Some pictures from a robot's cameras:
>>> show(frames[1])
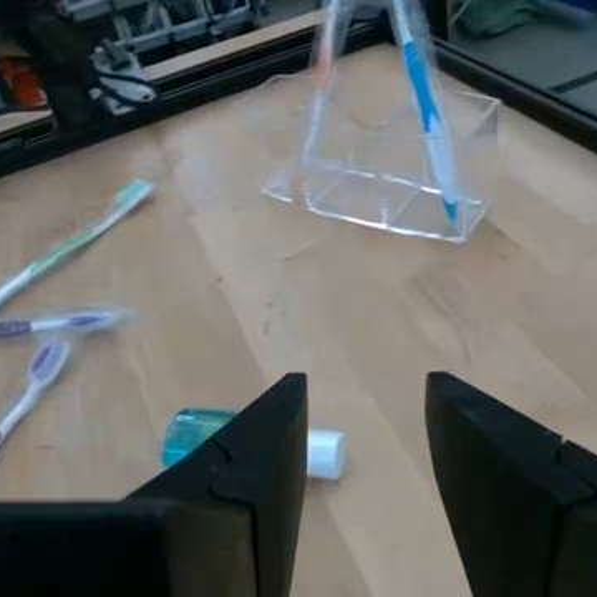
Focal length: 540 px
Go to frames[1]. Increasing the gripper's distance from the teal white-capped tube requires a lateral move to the right.
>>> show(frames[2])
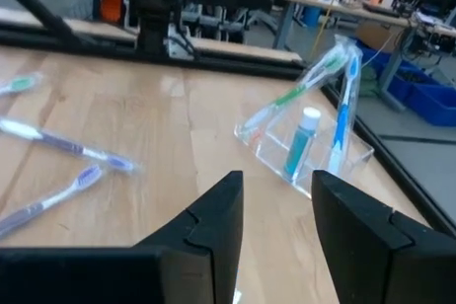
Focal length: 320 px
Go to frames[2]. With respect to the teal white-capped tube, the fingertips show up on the left side of the frame.
